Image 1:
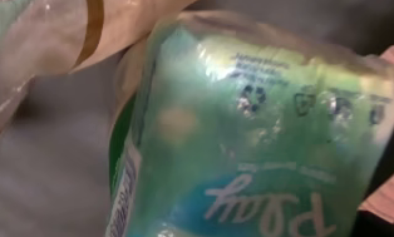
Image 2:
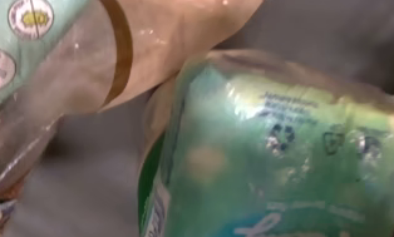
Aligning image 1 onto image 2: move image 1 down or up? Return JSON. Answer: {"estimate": "down"}
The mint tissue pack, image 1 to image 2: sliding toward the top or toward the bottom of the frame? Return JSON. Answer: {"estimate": "toward the bottom"}
